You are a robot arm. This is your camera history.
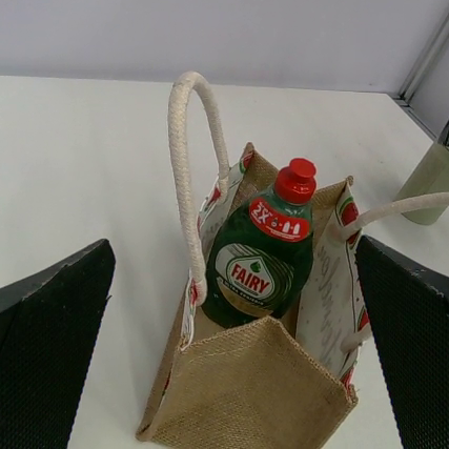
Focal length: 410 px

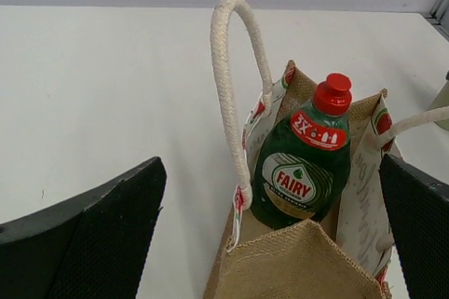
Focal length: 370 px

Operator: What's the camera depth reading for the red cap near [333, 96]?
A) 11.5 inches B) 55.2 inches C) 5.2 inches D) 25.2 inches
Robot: A)
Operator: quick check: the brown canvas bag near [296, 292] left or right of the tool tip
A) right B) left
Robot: A)
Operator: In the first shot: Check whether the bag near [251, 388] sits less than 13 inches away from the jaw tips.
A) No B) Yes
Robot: B)
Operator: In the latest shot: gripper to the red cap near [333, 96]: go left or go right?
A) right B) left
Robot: A)
